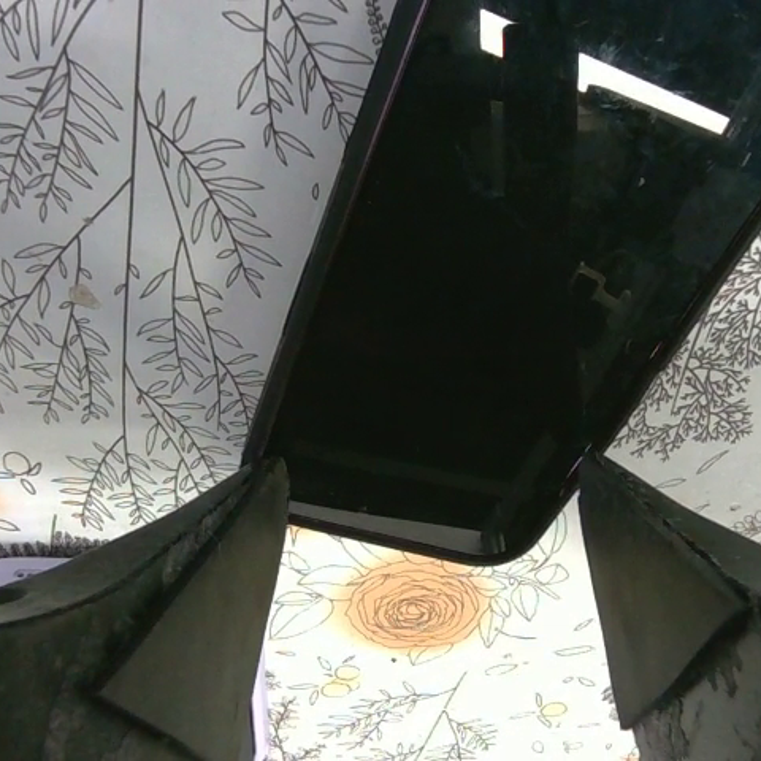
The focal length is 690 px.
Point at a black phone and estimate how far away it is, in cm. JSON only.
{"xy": [585, 135], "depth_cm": 11.5}
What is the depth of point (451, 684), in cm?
22.7
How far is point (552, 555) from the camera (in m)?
0.19
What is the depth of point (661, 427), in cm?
16.8
